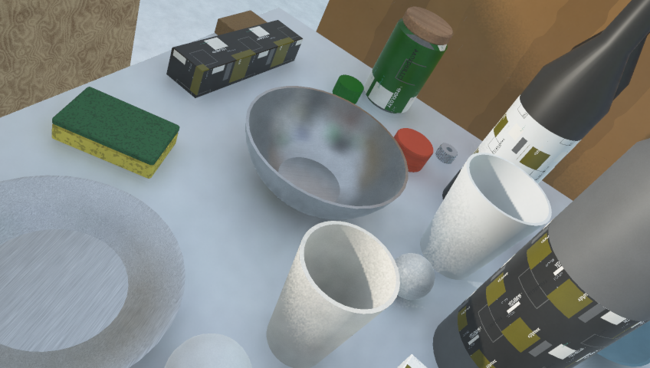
1. Could you estimate how far the cup near (343, 279) is from the camera? [m]
around 0.373 m
2. How far from the box near (232, 57) is the cap near (348, 88)? [m]
around 0.162 m
3. distance camera the cap near (348, 88)
[m]
around 0.645 m
